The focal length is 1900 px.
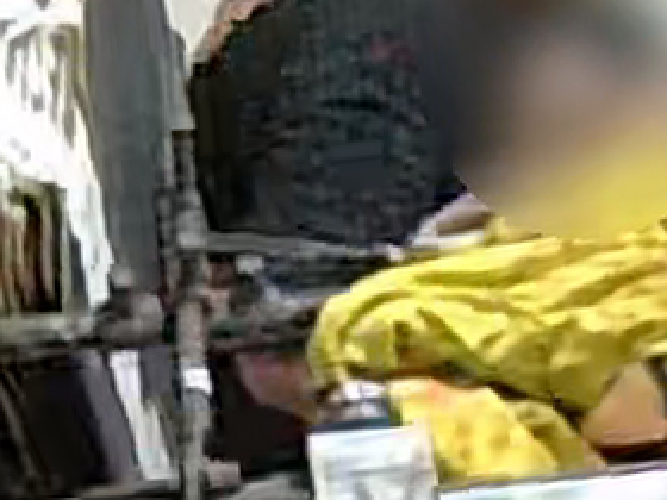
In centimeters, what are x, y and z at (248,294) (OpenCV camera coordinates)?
(-4.2, 2.2, 95.1)

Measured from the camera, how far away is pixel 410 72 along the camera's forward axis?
1557 millimetres

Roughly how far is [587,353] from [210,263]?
193mm

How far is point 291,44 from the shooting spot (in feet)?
5.188

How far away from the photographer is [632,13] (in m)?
1.677

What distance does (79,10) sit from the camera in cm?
149.2

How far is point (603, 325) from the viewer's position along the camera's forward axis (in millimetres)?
875

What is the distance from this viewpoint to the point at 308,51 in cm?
158.1

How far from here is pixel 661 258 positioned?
2.895 ft

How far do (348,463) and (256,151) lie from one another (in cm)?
78.9

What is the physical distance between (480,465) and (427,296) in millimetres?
84

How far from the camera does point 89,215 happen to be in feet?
4.416

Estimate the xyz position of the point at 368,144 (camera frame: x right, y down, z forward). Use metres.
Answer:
(0.028, -0.086, 1.555)

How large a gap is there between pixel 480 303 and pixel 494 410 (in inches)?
2.00

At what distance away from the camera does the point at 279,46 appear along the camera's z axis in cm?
158.3

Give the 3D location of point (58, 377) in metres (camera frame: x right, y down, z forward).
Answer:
(-0.188, 0.088, 1.325)
